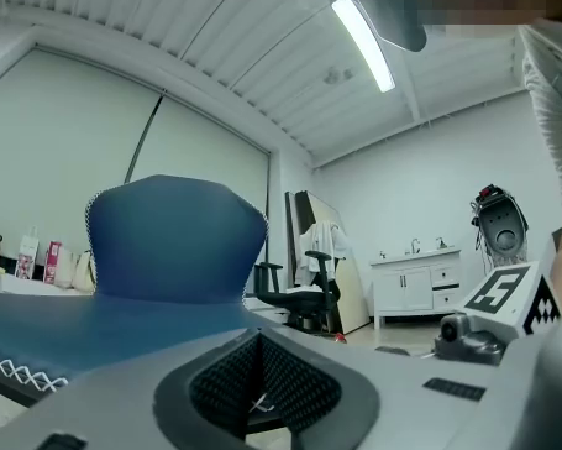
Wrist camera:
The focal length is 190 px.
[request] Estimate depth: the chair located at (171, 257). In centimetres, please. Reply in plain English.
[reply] Measured from the camera, the chair located at (171, 257) is 39 centimetres away.
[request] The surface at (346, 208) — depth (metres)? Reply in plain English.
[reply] Along the camera's viewing axis, the surface at (346, 208) is 3.08 metres out.
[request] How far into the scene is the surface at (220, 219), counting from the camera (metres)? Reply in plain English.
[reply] In this image, the depth of the surface at (220, 219) is roughly 0.49 metres.
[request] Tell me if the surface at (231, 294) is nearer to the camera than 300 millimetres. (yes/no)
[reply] no
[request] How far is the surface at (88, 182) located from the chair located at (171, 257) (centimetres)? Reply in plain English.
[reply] The distance from the surface at (88, 182) to the chair located at (171, 257) is 150 centimetres.
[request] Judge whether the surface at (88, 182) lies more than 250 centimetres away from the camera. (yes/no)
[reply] no
